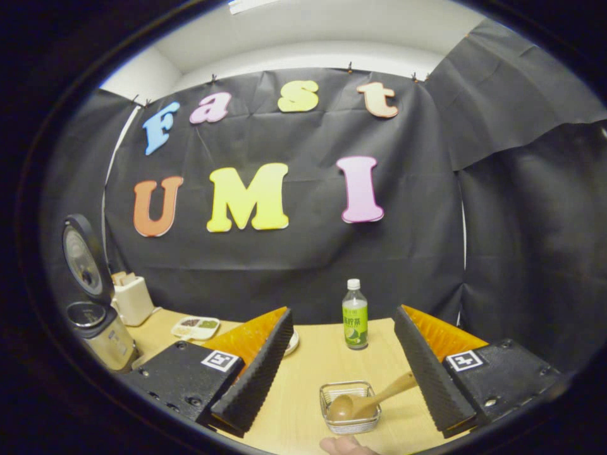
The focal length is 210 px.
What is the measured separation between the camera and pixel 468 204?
0.636m

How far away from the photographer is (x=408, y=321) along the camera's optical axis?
10.7 cm

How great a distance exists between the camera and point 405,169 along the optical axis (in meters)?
0.748

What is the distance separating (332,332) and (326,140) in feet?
2.739

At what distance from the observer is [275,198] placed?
80.8 cm

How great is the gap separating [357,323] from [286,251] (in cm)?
43.5

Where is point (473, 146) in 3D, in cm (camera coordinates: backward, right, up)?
(-54.6, 66.6, 39.1)

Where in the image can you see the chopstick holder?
(350,407)

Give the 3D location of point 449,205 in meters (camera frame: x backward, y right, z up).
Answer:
(-0.690, 0.610, 0.112)

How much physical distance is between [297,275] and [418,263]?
48.6 centimetres

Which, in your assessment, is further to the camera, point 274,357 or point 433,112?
point 433,112

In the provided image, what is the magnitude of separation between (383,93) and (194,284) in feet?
4.544

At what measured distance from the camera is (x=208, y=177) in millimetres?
808

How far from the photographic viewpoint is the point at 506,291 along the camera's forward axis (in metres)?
0.408

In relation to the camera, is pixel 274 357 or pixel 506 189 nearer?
pixel 274 357

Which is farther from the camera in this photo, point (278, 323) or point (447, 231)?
point (447, 231)

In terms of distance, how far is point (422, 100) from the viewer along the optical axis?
0.748 m

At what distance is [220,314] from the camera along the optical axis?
2.493 feet
